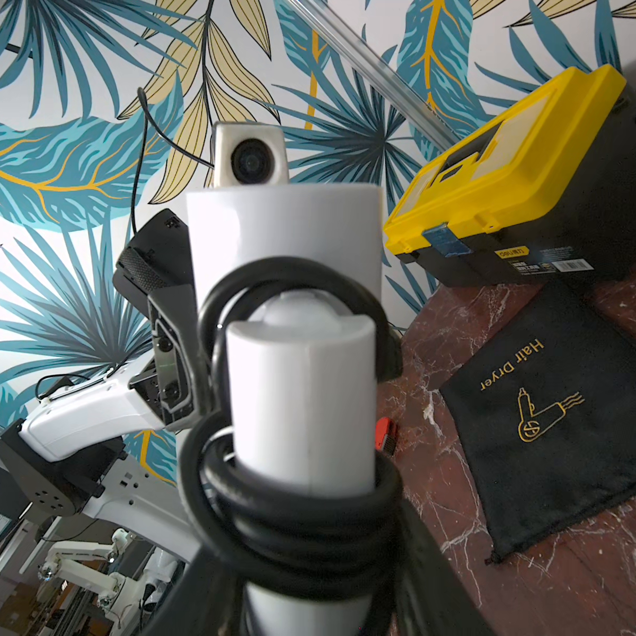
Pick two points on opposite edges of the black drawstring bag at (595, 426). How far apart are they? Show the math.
Physical size ≈ 23.0 cm
Opposite edges: (534, 298), (630, 497)
Apparent size = √((630 - 534)² + (497 - 298)²) = 221 px
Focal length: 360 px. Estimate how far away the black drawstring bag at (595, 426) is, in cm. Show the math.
Distance = focal length · physical size / apparent size = 360 · 23.0 / 221 = 37.5 cm
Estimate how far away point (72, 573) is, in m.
1.17
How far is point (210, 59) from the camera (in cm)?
69.7
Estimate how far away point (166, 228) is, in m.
0.25
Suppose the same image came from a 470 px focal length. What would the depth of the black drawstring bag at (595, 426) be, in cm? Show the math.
Distance = focal length · physical size / apparent size = 470 · 23.0 / 221 = 48.9 cm
